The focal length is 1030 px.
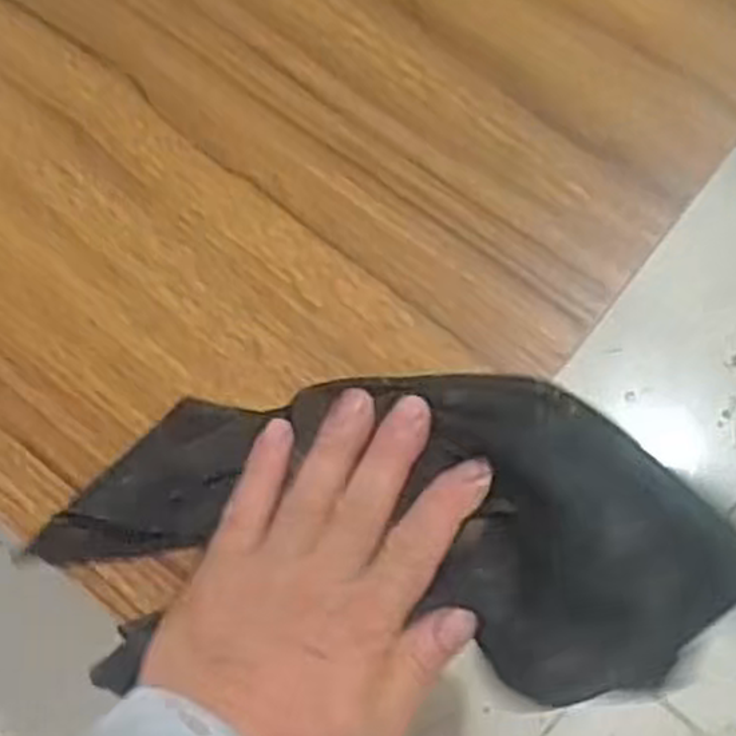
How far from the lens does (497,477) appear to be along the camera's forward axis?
41.3cm

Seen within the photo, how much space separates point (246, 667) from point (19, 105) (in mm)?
274

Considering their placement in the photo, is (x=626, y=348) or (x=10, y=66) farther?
(x=626, y=348)

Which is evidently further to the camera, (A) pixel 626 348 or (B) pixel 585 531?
(A) pixel 626 348

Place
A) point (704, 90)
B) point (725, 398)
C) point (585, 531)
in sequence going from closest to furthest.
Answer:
point (585, 531), point (704, 90), point (725, 398)

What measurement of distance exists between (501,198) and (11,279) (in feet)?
0.717

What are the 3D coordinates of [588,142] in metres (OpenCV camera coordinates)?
(0.096, -0.098, 0.454)

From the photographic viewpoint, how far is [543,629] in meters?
0.423

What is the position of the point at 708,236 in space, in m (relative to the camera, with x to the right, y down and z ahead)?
(0.415, -0.160, 1.270)

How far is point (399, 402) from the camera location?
16.67 inches

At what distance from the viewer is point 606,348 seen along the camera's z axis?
49.42 inches

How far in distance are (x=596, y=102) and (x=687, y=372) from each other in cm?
86.0

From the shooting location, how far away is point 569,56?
18.17 inches

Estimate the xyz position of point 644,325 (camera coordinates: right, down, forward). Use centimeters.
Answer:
(33.6, -5.1, 125.9)

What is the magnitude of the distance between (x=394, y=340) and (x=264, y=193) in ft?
0.288

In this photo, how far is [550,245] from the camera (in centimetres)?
44.6

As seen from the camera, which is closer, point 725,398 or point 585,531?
point 585,531

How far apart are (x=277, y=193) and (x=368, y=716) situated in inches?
8.81

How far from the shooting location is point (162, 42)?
47.2cm

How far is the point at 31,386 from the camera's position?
447 millimetres

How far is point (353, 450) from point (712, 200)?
0.984 meters

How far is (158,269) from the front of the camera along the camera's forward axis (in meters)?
0.451

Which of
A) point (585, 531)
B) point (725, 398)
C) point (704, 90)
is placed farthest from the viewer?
point (725, 398)
